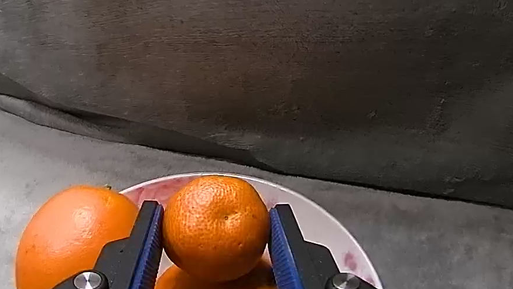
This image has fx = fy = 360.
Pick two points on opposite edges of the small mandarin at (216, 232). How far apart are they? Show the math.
True size ≈ 3.7 cm
Edges: (216, 174), (216, 284)
Size in pixels = 284 − 174 = 110 px
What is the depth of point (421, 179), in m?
0.18
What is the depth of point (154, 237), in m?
0.10
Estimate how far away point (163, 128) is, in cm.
24.6
